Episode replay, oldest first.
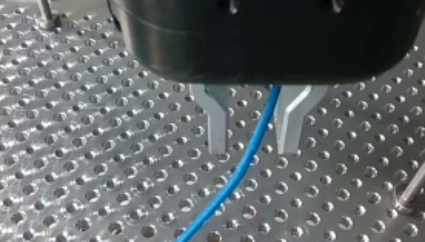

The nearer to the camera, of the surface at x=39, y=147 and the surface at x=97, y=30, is the surface at x=39, y=147.
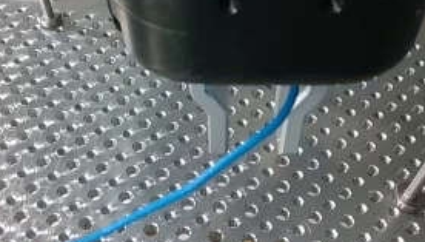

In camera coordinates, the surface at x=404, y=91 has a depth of 36.4 centimetres.
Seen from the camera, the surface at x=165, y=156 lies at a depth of 32.1 centimetres.
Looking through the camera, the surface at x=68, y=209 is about 29.5 centimetres away.
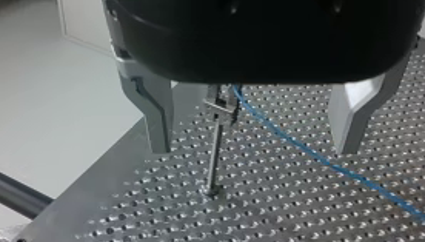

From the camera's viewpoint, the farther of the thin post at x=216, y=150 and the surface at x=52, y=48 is the surface at x=52, y=48.
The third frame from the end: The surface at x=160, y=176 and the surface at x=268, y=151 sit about 7.7 centimetres from each other.
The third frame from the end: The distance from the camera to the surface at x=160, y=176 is 31.1 centimetres.
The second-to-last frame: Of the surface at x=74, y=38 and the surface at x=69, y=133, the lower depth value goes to the surface at x=69, y=133.
